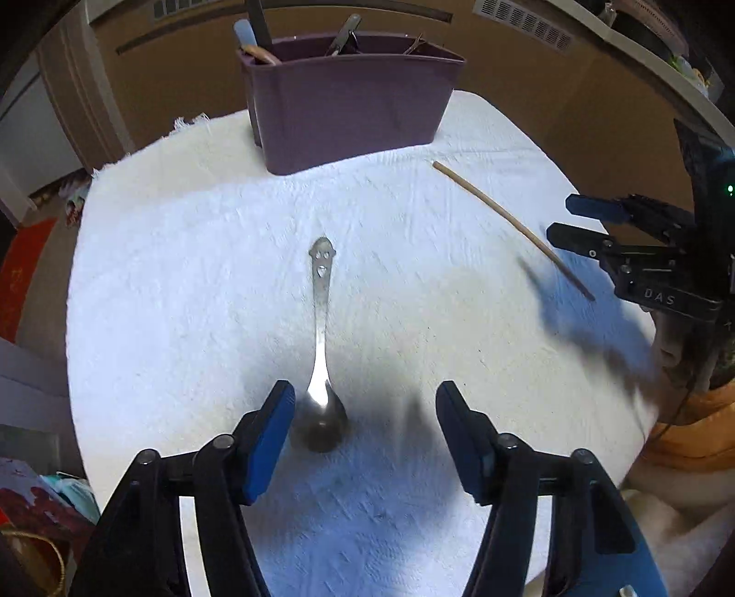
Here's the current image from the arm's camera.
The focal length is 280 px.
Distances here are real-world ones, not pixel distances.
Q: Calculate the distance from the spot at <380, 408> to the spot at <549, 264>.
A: About 19.9 centimetres.
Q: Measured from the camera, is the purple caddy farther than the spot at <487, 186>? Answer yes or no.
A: No.
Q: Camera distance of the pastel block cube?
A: I can't spot any pastel block cube.
